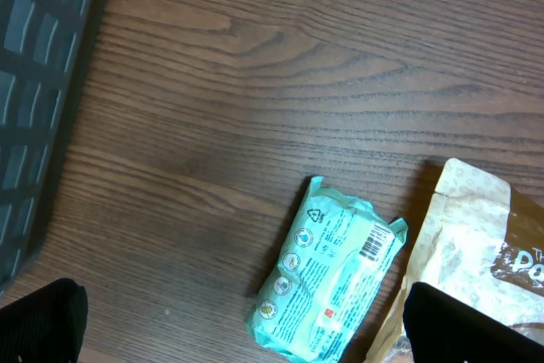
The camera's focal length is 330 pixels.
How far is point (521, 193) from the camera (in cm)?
23.7
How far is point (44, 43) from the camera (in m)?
0.176
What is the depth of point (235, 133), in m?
0.248
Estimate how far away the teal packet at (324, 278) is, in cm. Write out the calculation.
Actual span: about 7.2 cm
Endpoints: (280, 255), (371, 303)
Span in the image = sqrt((371 - 280)^2 + (303 - 255)^2) = 103 px
Depth = focal length * actual span / span in the image = 330 * 7.2 / 103 = 23.1 cm
